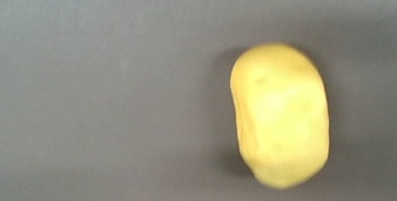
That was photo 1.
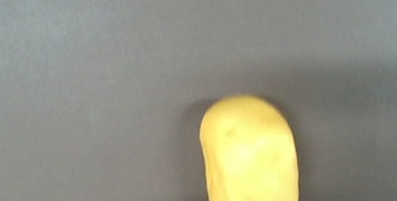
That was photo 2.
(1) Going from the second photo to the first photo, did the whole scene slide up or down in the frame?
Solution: Up
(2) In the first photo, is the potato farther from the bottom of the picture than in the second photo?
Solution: Yes
